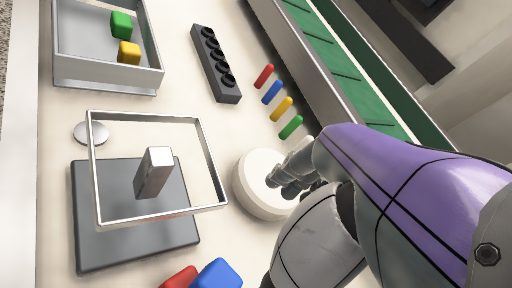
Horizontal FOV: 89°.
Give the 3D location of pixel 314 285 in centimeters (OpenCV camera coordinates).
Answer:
(2.0, 4.7, 8.7)

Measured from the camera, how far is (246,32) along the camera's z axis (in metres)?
0.773

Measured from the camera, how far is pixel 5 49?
1241 mm

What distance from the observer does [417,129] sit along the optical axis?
2.508 feet

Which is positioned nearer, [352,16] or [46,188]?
[46,188]

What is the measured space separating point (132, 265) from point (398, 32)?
66.01 inches

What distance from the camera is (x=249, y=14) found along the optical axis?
2.834 feet

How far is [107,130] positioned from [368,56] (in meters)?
0.827

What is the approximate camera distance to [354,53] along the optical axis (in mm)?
920

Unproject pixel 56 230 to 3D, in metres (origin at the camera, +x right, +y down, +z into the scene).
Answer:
(-0.206, 0.089, 0.271)

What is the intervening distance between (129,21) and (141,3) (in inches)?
1.92

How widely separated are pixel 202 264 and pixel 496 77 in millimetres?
1971

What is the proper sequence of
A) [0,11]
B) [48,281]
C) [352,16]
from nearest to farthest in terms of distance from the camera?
[48,281] → [0,11] → [352,16]

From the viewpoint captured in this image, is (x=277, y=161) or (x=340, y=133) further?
(x=277, y=161)

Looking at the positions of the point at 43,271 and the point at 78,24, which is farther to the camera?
the point at 78,24

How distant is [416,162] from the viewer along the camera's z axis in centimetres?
6.8

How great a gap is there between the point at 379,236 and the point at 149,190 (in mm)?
253

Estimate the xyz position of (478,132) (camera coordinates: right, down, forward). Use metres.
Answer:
(2.056, -0.106, 2.421)

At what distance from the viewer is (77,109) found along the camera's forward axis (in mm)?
360

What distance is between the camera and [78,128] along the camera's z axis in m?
0.338

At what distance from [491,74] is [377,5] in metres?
0.737

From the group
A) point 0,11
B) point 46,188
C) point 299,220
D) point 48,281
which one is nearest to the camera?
point 299,220

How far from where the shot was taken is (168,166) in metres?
0.247
